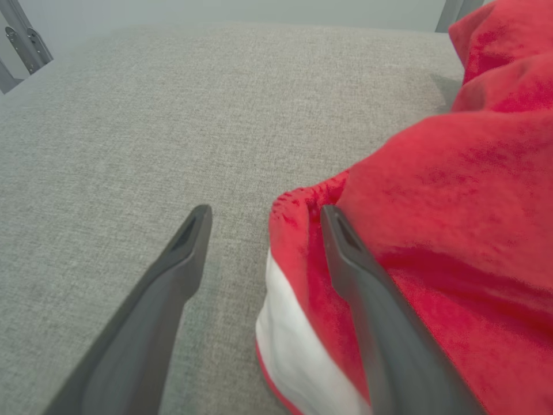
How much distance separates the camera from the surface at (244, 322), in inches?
Estimated at 4.4 inches.
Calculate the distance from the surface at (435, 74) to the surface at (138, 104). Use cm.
Roughly 22.2 centimeters.
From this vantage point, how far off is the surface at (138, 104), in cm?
About 19.9 centimeters.
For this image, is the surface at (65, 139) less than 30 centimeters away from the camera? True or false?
True.
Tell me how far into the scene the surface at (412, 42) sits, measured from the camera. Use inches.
10.0 inches.
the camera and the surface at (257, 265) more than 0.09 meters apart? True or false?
True.
